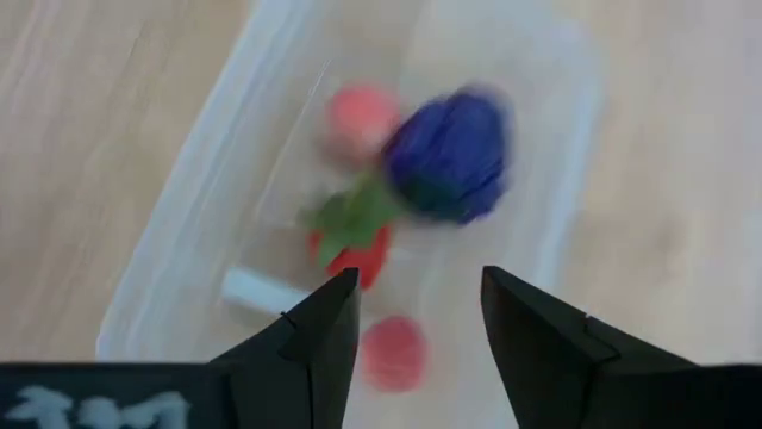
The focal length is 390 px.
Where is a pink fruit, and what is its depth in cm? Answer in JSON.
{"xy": [393, 343], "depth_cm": 15.3}
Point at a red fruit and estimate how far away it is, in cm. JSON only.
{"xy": [369, 263], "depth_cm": 15.1}
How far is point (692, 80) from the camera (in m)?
0.25
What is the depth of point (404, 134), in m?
0.15
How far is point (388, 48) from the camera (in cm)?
18.6
